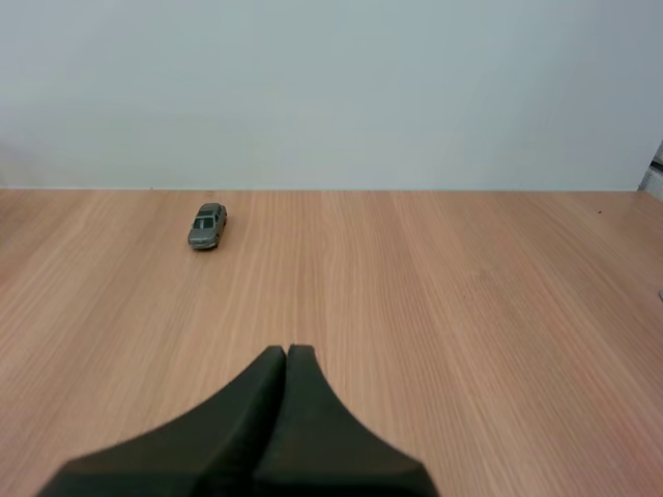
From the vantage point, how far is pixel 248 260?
0.36 meters

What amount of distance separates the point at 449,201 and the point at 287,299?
0.25m

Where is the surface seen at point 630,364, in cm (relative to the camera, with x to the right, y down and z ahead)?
(20.7, 7.9, 27.8)

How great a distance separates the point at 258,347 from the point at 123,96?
1.017 feet

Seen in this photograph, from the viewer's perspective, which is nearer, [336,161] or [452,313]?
[452,313]

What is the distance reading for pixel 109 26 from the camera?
1.226ft

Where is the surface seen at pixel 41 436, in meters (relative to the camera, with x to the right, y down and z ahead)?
(-0.165, 0.104, 0.224)

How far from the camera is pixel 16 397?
0.24 metres

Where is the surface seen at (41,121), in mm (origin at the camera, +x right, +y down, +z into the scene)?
(-311, -140, 423)

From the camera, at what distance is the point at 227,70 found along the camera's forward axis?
0.40 m

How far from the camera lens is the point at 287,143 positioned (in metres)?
0.45

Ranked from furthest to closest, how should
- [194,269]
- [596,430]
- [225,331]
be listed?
[194,269], [225,331], [596,430]

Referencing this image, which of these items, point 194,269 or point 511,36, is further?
point 511,36

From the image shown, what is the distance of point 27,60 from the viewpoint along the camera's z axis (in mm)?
388

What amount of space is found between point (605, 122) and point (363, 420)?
0.45 metres

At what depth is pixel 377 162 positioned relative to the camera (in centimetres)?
46.9

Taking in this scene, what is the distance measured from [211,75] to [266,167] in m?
0.11

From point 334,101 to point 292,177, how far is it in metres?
0.10

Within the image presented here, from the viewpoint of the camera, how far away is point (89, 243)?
1.245 ft

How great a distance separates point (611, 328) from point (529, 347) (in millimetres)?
76

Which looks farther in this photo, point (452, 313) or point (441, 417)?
point (452, 313)

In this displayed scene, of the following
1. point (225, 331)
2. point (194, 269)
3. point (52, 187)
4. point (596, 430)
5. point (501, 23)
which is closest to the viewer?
point (596, 430)

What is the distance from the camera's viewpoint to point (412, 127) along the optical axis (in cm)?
44.8
